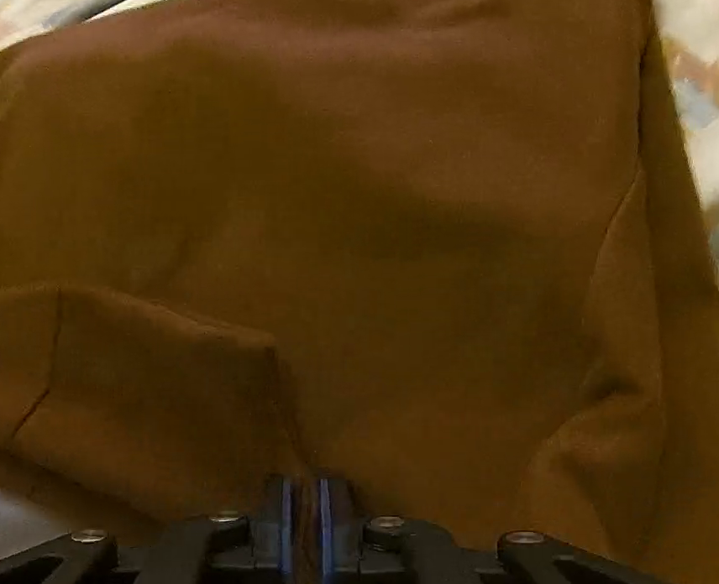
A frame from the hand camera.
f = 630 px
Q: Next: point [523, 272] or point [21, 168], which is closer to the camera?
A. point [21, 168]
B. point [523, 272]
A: B
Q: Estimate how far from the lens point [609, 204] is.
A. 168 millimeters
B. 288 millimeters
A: A
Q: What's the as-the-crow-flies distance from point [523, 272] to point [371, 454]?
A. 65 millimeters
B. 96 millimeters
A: A
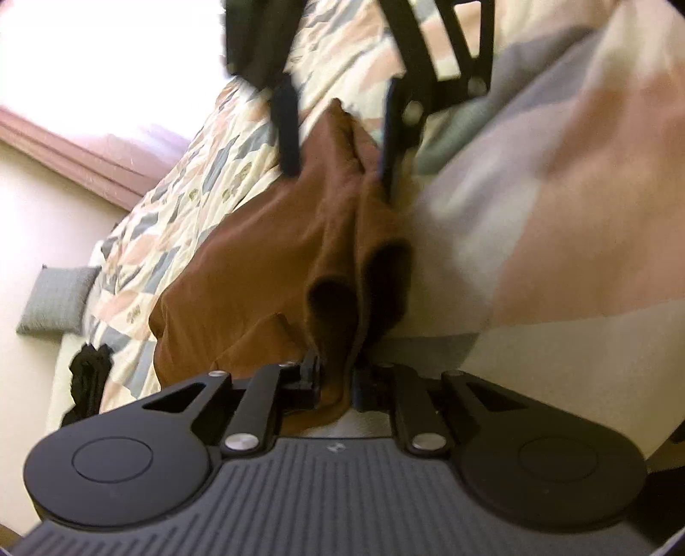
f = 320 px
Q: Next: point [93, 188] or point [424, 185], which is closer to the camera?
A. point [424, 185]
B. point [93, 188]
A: A
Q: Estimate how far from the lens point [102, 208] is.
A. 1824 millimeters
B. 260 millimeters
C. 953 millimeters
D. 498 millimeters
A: A
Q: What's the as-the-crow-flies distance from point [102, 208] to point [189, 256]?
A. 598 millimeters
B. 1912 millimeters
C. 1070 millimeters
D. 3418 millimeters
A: B
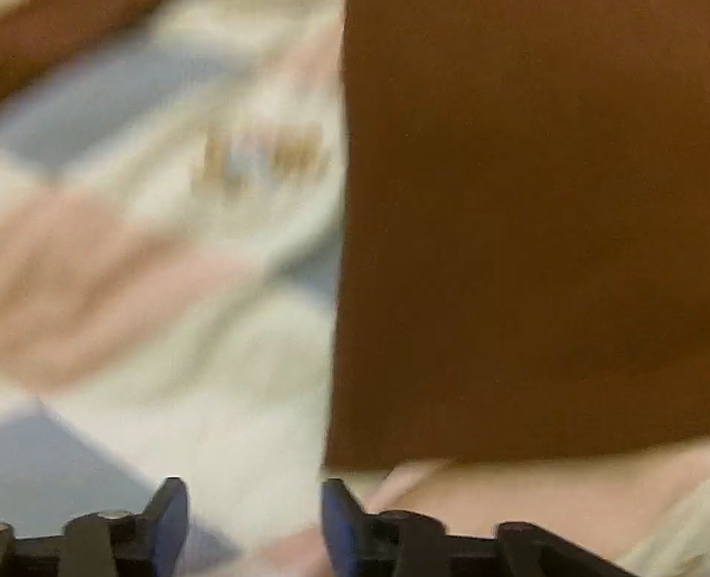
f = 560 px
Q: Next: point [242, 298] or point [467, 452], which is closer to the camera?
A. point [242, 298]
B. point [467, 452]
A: B
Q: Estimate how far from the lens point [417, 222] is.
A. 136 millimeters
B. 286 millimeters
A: B
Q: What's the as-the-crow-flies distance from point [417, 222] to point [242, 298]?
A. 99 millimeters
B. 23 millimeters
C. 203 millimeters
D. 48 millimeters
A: A
